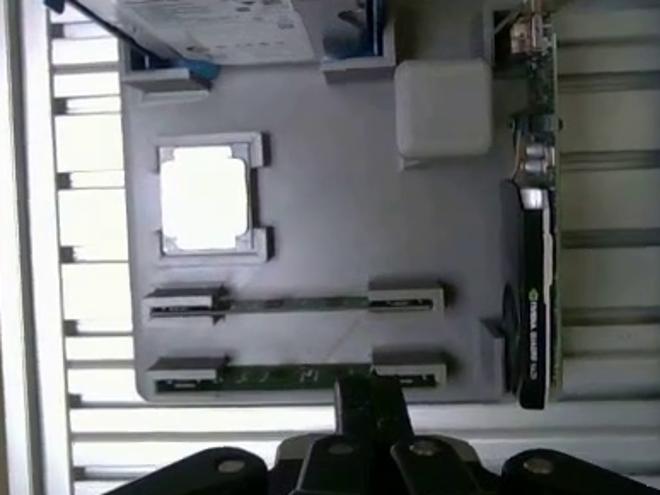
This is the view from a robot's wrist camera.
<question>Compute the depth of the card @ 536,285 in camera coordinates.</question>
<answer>26.4 cm</answer>
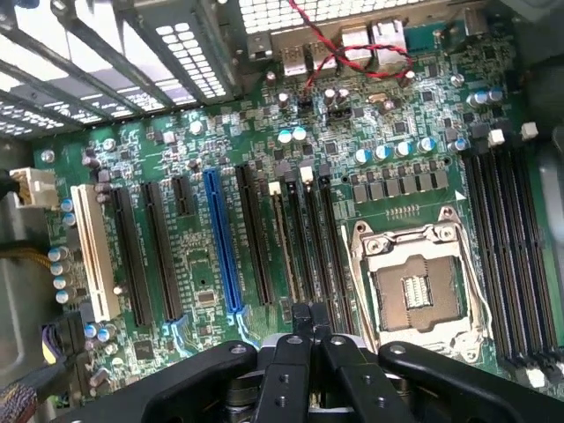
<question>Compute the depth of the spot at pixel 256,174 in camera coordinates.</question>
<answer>22.2 cm</answer>
